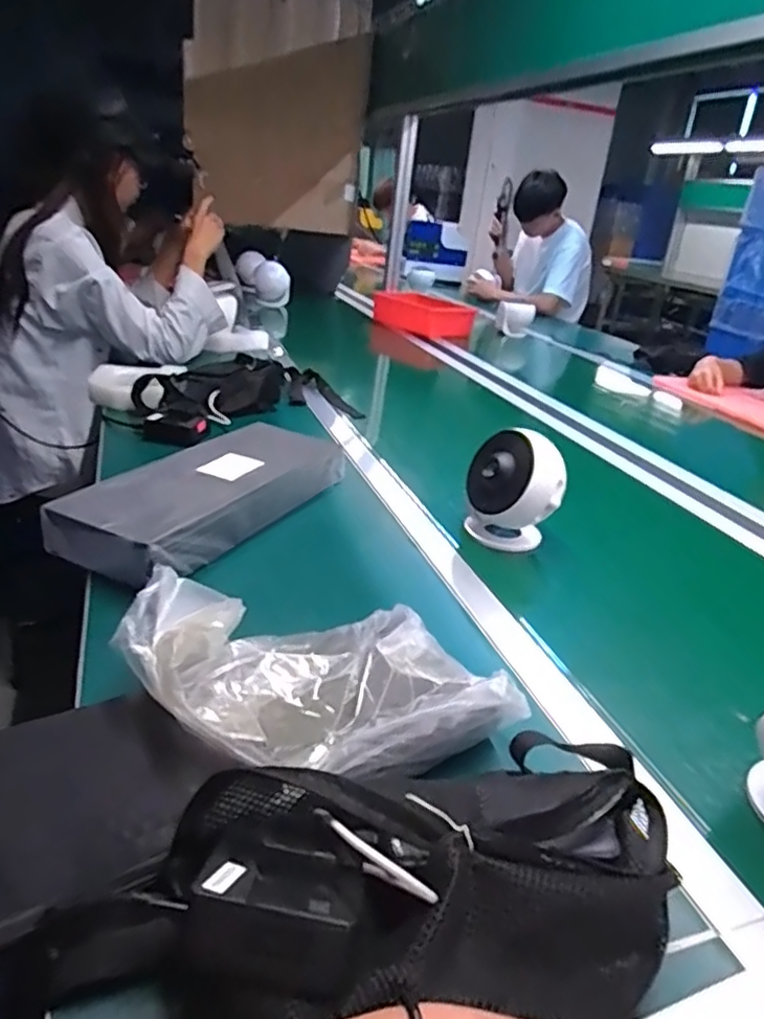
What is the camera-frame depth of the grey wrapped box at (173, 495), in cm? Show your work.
Edges: (57, 556), (340, 449)
Physical size parallel to the image plane ~ 34.9 cm
Apparent size = sqrt((340 - 57)**2 + (556 - 449)**2) = 303 px
Focal length ~ 660 px
Distance = focal length * physical size / apparent size = 660 * 34.9 / 303 = 76.0 cm
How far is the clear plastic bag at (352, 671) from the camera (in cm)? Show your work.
Edges: (113, 645), (530, 712)
Physical size parallel to the image plane ~ 30.0 cm
Apparent size = sqrt((530 - 113)**2 + (712 - 645)**2) = 422 px
Distance = focal length * physical size / apparent size = 660 * 30.0 / 422 = 46.9 cm
